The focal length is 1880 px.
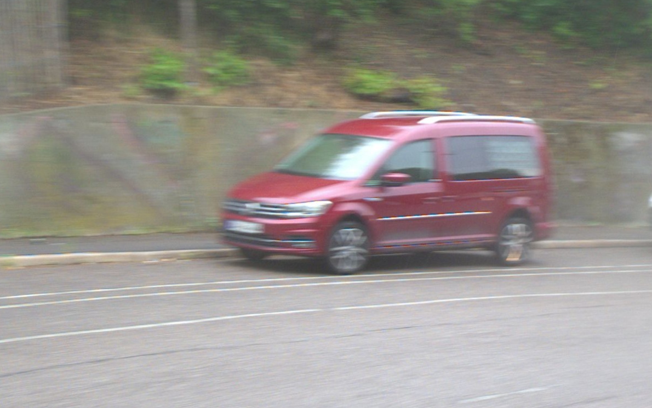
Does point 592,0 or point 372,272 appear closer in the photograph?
point 372,272

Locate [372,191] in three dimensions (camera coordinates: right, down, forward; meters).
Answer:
(0.54, -0.15, 21.88)

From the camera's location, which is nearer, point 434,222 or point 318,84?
point 434,222

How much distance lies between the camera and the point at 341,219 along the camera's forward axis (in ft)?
70.7

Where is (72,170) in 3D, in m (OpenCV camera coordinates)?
(-3.27, -0.43, 24.28)

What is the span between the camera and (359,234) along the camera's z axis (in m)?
21.8

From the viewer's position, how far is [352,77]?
28.5m

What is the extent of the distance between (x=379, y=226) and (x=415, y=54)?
821 cm

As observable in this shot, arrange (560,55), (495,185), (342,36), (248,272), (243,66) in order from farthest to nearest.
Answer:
(560,55)
(342,36)
(243,66)
(495,185)
(248,272)

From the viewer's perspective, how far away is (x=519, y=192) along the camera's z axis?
23.6 meters

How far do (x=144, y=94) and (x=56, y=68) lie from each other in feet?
4.30

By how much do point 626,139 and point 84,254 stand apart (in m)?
11.8

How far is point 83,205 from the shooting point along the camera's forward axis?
24302 millimetres

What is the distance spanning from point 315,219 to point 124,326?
571 cm

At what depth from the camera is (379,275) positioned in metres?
21.9

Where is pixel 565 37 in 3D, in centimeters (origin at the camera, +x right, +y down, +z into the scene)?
(413, -286, 3235)

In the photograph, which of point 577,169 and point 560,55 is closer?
point 577,169

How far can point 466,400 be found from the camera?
12928 mm

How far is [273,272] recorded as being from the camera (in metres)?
21.5

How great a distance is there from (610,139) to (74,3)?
9.58 meters

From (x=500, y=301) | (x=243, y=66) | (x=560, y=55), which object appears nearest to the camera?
(x=500, y=301)

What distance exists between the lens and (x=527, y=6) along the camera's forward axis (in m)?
32.4

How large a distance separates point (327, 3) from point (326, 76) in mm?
1143
